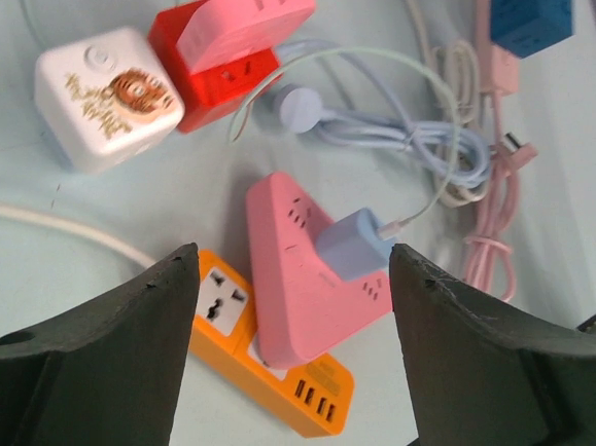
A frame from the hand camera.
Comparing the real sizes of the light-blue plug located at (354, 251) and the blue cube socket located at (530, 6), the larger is the blue cube socket.
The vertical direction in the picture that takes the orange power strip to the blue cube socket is up.
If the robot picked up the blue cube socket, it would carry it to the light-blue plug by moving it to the left in the frame.
